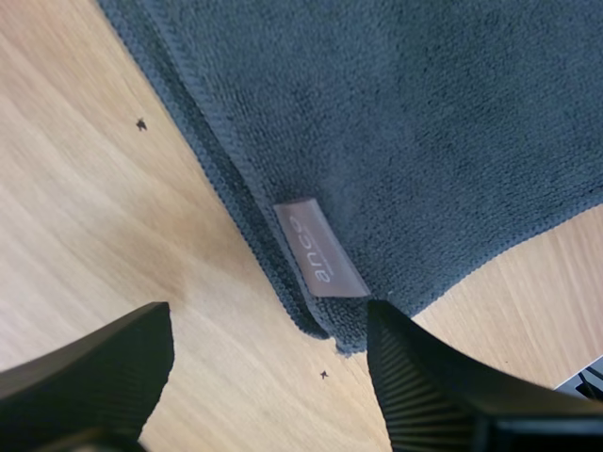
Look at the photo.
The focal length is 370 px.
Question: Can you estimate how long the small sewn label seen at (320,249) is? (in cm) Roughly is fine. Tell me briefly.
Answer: Estimated 4 centimeters.

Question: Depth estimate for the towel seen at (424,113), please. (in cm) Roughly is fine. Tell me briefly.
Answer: 13 centimeters.

